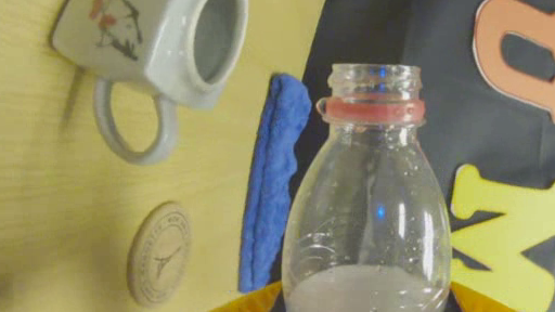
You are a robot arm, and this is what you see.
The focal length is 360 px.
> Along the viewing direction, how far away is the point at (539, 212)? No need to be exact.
59 cm
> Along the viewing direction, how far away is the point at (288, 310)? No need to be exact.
12 cm
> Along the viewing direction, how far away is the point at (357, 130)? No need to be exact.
11 cm
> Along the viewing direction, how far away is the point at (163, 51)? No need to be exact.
12 cm
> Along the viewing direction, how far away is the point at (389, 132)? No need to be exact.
11 cm
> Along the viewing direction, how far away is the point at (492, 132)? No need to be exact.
65 cm
